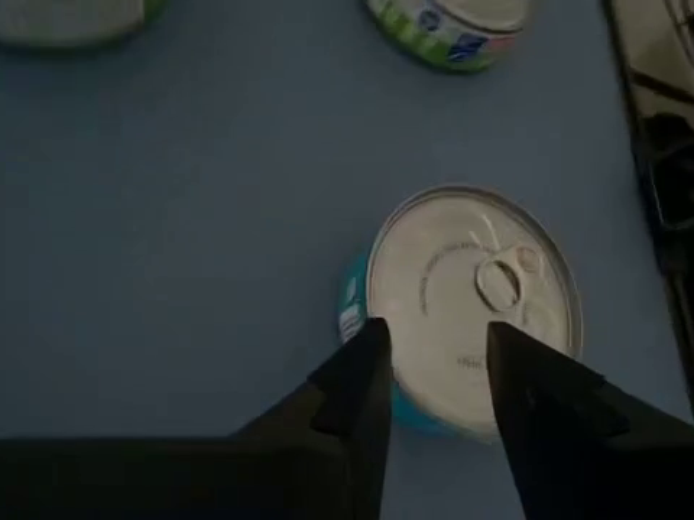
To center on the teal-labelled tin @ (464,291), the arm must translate right.
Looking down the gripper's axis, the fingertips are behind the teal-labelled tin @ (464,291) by 5.3 centimetres.
